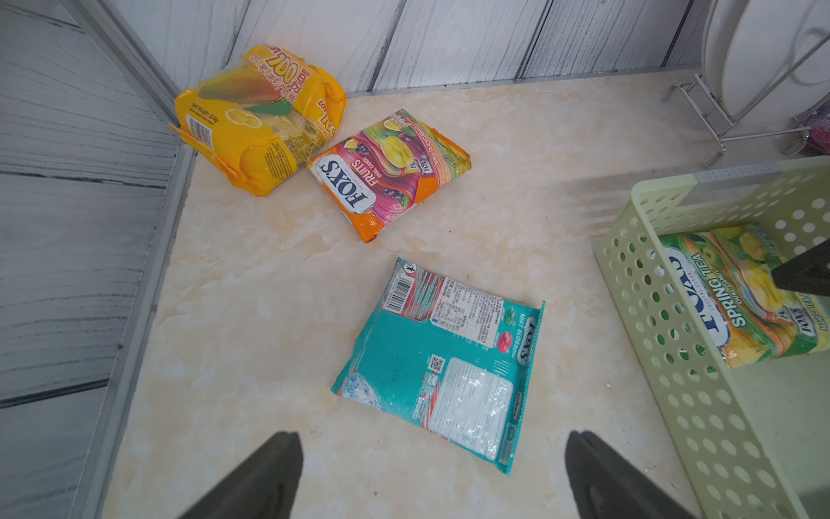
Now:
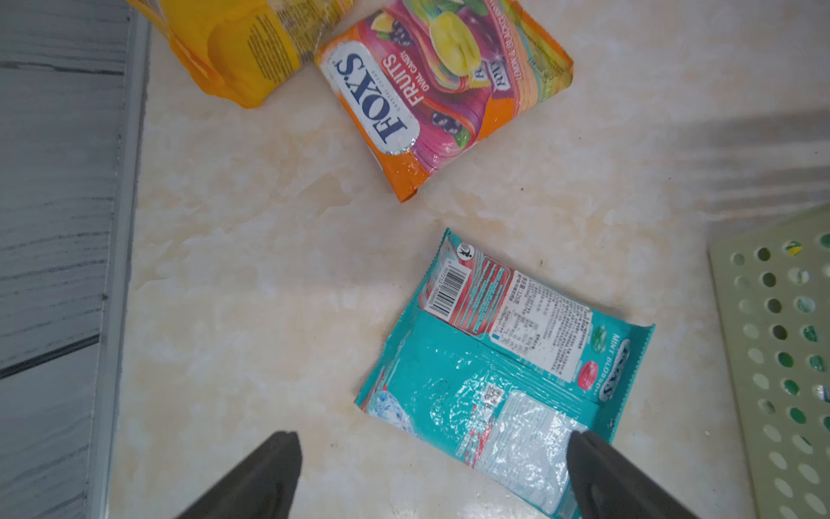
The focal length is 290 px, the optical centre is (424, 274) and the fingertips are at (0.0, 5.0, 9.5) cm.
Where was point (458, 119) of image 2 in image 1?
[400, 190]
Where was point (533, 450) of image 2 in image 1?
[472, 404]
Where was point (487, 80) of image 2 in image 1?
[418, 168]
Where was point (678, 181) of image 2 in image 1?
[552, 218]
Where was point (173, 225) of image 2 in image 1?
[195, 275]
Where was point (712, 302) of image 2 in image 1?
[593, 290]
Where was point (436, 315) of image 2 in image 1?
[391, 311]
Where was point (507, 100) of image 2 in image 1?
[431, 178]
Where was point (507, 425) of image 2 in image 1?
[450, 386]
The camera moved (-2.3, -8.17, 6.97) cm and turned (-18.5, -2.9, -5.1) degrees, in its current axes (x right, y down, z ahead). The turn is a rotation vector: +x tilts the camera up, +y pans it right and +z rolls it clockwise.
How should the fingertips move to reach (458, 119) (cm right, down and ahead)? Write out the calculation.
In image 1: (400, 190)
Lens distortion: small
Without the rotation = (400, 190) rotated by (18.5, 2.9, 5.1) degrees = (426, 72)
Disparity in y = 72 - 119 = -47 px
Pixels from centre = 72 - 274 = -202 px
Depth = (focal length · move down - pixels from centre · move ahead) / disparity = (290 · (-8.17) - (-202) · 6.97) / (-47) = (-2369.3 - (-1407.94)) / (-47) = -961.36 / (-47) = 20.5 cm
Right of the camera ≈ 2.3 cm
Down from the camera ≈ -10.2 cm
Offset = (right, down, depth) - fingertips = (2.3, -10.2, 20.5) - (0.0, 5.0, 9.5) = (2.3, -15.2, 11.0) cm
Would closing now pinch that exact spot? no
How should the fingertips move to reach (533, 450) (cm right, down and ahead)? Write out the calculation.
In image 1: (472, 404)
Lens distortion: small
Without the rotation = (472, 404) rotated by (18.5, 2.9, 5.1) degrees = (476, 307)
Disparity in y = 307 - 450 = -143 px
Pixels from centre = 307 - 274 = 33 px
Depth = (focal length · move down - pixels from centre · move ahead) / disparity = (290 · (-8.17) - 33 · 6.97) / (-143) = (-2369.3 - 230.01) / (-143) = -2599.31 / (-143) = 18.2 cm
Right of the camera ≈ 6.8 cm
Down from the camera ≈ 10.2 cm
Offset = (right, down, depth) - fingertips = (6.8, 10.2, 18.2) - (0.0, 5.0, 9.5) = (6.8, 5.2, 8.7) cm
Would closing now pinch that exact spot? no
